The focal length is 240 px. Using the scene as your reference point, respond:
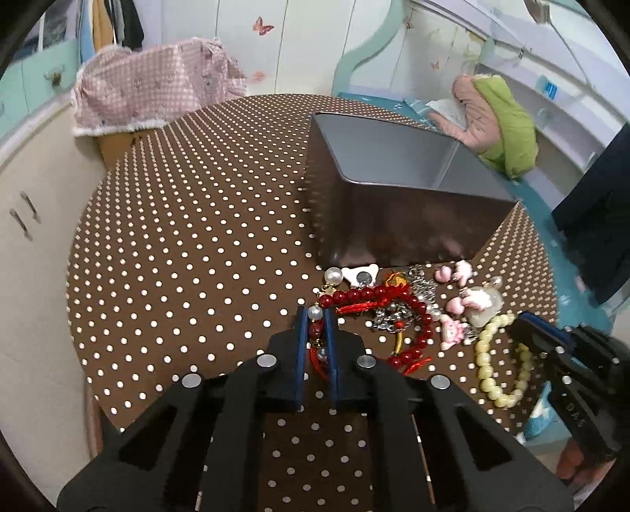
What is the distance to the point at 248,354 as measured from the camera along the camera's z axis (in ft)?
0.37

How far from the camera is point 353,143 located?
0.18 m

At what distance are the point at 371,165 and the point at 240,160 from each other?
5.04 inches

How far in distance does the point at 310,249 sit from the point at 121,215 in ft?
0.55

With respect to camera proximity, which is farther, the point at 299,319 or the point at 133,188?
the point at 133,188

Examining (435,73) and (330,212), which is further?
(435,73)

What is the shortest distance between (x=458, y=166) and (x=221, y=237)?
211mm

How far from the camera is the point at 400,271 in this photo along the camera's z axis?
6.27 inches

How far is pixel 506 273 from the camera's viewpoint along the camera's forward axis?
0.17 metres

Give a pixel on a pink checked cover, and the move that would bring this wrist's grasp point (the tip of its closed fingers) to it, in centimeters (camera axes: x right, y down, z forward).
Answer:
(158,91), offset (-54.2, -59.6, 43.0)

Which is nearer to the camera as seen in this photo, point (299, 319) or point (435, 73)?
point (299, 319)

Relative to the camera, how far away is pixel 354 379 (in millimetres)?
70

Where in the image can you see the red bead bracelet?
(378,294)

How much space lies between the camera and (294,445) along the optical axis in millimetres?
88

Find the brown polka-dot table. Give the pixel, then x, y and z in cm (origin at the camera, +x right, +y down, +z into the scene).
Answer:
[189, 244], at (-8.6, -0.6, 15.1)

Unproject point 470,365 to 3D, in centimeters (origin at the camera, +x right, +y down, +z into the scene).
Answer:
(10.1, 7.2, 12.1)

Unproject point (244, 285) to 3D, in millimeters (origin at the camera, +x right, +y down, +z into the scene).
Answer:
(-42, 19, 139)

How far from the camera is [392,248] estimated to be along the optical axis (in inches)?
5.66

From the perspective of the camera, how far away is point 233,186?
0.646 ft

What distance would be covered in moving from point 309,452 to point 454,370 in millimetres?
97

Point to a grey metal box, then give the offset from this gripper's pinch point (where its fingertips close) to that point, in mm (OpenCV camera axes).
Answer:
[394, 205], offset (40, -59, -16)
